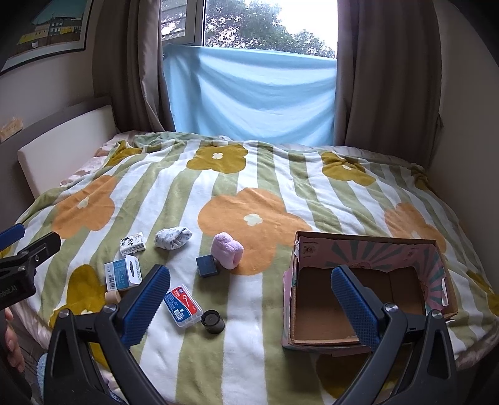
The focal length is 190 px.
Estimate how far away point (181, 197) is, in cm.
54.0
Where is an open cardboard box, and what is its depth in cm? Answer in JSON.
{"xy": [370, 243], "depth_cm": 28.0}
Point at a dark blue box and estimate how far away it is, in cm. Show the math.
Position in the image: (206, 265)
Opposite edges: (204, 255), (209, 276)
Apparent size = sqrt((209 - 204)^2 + (276 - 255)^2) = 22 px
Actual size: about 4.1 cm
Depth = focal length * actual size / apparent size = 190 * 4.1 / 22 = 35.4 cm
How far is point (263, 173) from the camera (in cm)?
69.4
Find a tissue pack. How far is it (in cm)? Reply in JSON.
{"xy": [133, 243], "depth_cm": 37.5}
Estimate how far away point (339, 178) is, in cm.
67.1
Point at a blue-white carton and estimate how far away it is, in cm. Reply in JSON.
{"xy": [122, 274], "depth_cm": 32.5}
